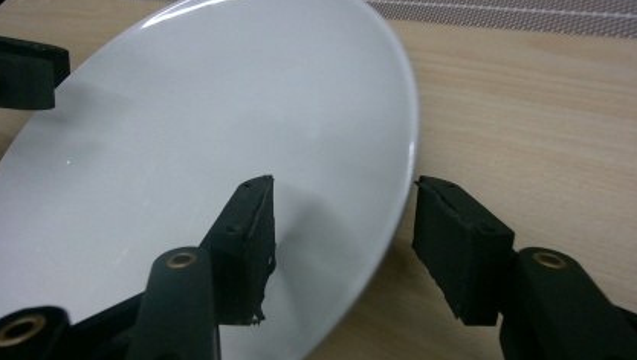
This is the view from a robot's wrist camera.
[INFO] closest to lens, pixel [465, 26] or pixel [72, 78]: pixel [465, 26]
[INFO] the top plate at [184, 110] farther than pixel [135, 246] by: 0.032 meters
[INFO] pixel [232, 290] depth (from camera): 0.070 meters
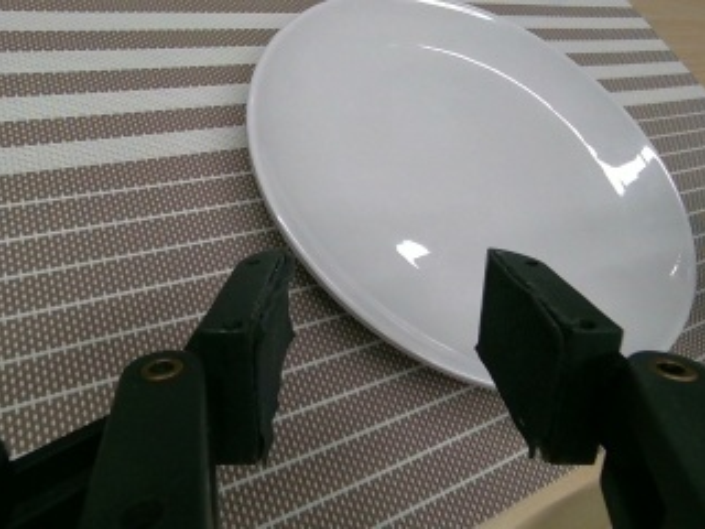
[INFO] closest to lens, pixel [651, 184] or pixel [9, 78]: pixel [9, 78]
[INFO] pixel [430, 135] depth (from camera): 0.219 meters
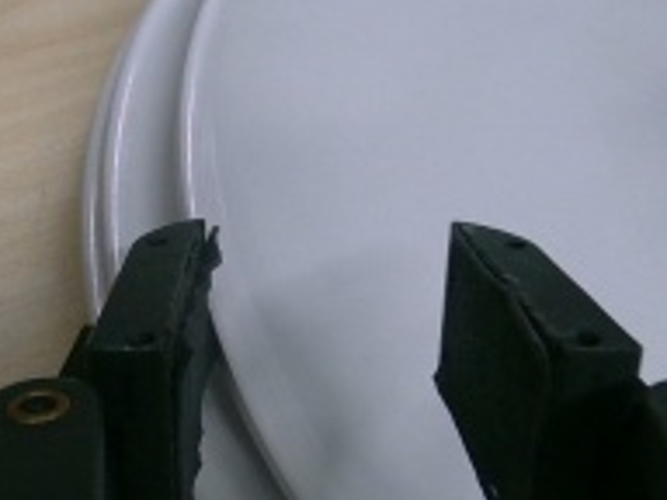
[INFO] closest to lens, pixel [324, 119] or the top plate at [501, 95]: pixel [324, 119]
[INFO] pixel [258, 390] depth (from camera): 0.094 meters
